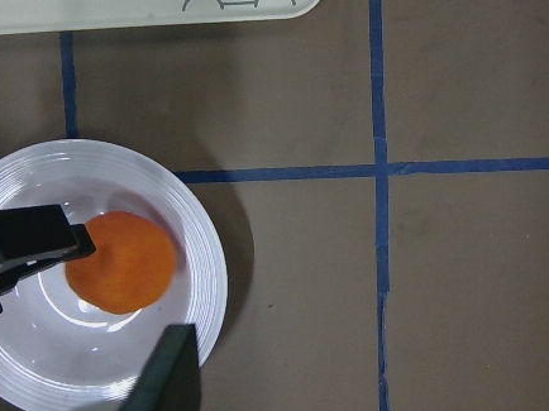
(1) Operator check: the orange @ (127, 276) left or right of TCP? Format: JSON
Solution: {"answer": "left"}
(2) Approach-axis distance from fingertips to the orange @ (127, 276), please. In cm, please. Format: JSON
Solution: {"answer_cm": 26.9}
